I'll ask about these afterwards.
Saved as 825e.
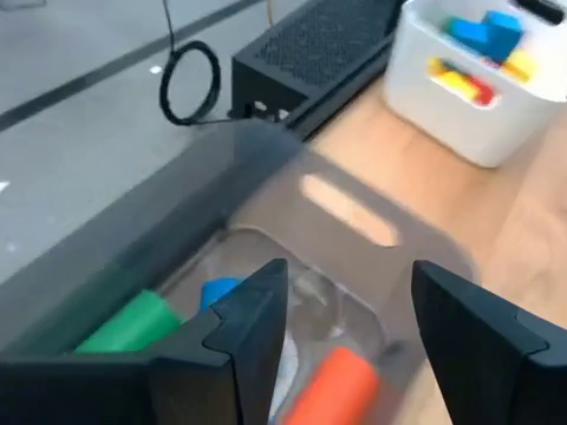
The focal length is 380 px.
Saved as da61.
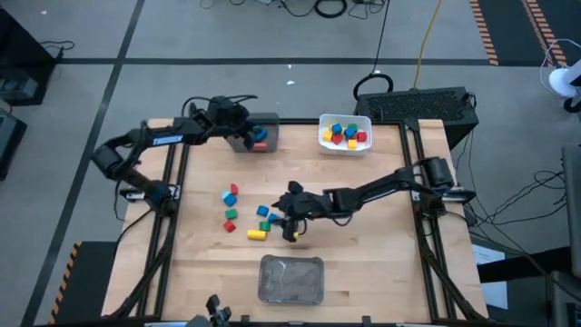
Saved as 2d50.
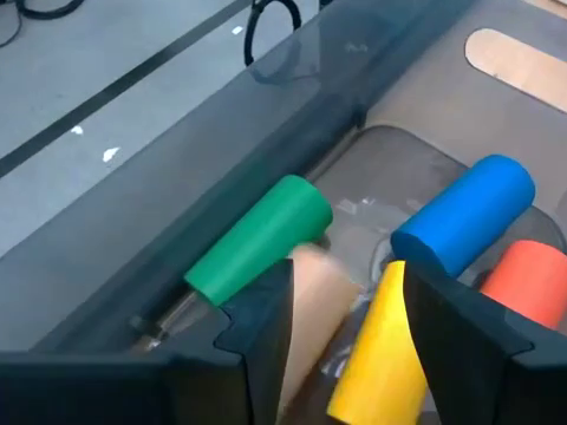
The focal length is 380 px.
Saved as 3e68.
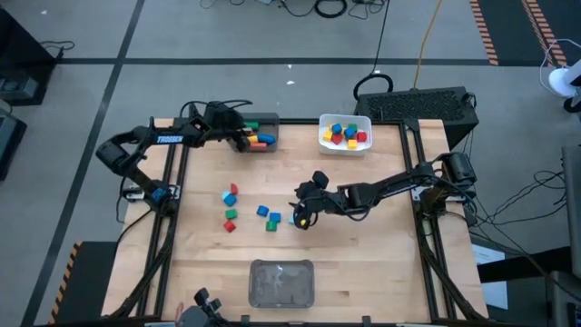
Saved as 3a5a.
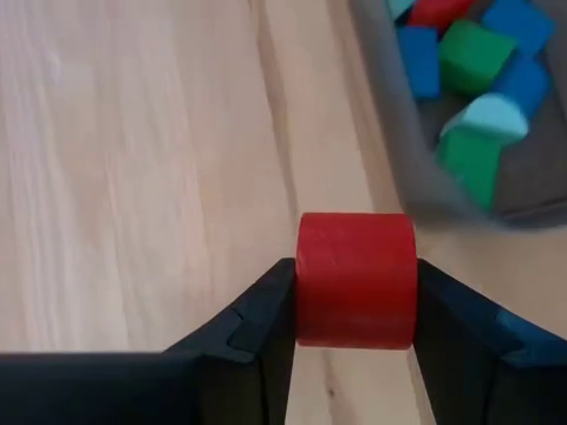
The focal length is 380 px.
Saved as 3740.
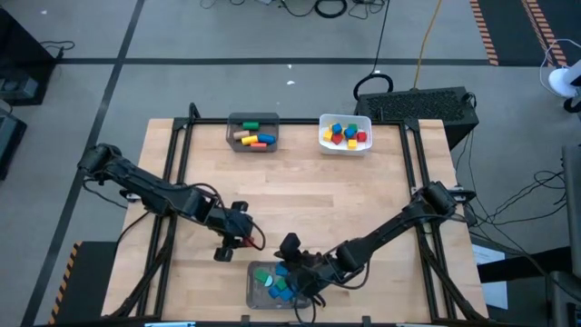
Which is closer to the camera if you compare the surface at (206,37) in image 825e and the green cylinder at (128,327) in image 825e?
The green cylinder at (128,327) in image 825e
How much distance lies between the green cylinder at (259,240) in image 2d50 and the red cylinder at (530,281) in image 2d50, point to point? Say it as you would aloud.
Ten centimetres
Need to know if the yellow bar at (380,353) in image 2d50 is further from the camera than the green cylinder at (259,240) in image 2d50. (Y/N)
N
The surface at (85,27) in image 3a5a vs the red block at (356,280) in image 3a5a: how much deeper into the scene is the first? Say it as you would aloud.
Fourteen centimetres
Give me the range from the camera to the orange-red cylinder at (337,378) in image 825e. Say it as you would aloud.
Seventeen centimetres
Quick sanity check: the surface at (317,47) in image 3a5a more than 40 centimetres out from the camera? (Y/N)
N
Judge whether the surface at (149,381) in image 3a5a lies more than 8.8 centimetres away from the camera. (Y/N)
N
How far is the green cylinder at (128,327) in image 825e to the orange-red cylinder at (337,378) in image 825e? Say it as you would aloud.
Ten centimetres
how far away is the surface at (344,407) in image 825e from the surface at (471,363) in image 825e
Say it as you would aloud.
Eleven centimetres
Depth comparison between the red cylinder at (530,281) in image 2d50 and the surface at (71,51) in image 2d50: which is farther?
The surface at (71,51) in image 2d50
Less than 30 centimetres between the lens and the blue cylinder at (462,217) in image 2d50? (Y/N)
Y
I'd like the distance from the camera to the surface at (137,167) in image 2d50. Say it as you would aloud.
Twelve centimetres
